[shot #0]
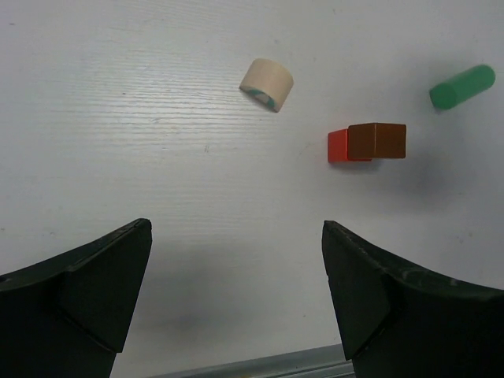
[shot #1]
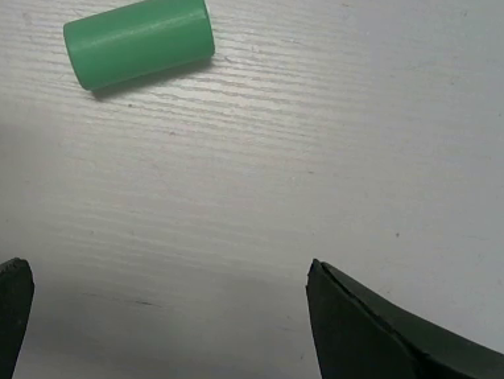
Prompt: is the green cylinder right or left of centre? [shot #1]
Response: left

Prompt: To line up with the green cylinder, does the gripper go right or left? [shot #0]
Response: right

